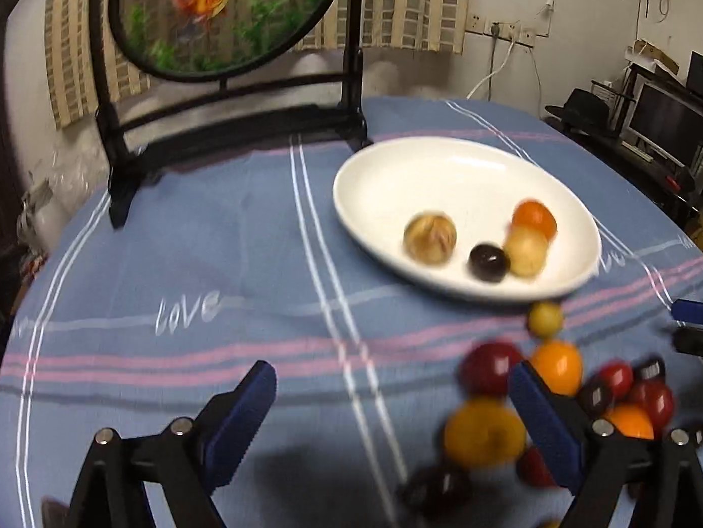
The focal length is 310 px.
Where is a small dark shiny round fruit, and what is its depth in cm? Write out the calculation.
Position in the image: (488, 261)
Opposite edges: (469, 253), (507, 272)
Apparent span = √((507 − 469)² + (272 − 253)²) = 42 px
Real span ≈ 3.1 cm
Depth = focal length × real span ÷ apparent span = 310 × 3.1 ÷ 42 = 22.9 cm
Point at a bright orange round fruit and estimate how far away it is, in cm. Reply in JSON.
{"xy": [533, 214], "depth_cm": 24.3}
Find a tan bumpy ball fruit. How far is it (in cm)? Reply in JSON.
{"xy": [430, 237], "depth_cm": 21.8}
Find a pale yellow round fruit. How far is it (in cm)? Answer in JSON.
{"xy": [526, 251], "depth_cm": 21.6}
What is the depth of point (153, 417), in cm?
13.5
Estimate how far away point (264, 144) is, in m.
0.394
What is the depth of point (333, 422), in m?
0.154
